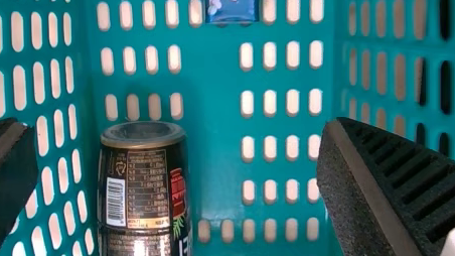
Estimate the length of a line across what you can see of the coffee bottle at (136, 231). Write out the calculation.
Real size ≈ 6.4 cm
Opposite edges: (97, 233), (189, 230)
Size in pixels = √((189 − 97)² + (233 − 230)²) = 92 px
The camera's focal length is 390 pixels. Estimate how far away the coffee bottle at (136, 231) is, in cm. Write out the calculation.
Distance from the camera = focal length × real size ÷ size in pixels = 390 × 6.4 ÷ 92 = 27.1 cm
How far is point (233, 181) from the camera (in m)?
0.323
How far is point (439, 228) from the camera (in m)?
0.073
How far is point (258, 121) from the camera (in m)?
0.312
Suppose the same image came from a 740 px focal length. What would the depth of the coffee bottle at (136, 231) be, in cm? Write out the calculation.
Distance from the camera = focal length × real size ÷ size in pixels = 740 × 6.4 ÷ 92 = 51.5 cm
